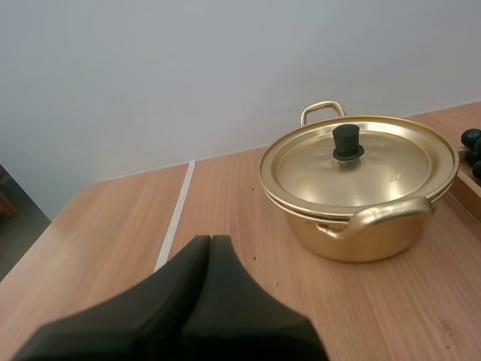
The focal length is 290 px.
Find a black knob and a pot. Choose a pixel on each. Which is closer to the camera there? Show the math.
Black knob: at (346, 142), depth ≈ 25.3 cm
Pot: at (353, 226), depth ≈ 19.6 cm
Comparison: 19.6 < 25.3
Answer: pot
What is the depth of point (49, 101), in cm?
45.1
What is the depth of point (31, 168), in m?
0.519
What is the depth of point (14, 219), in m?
2.106
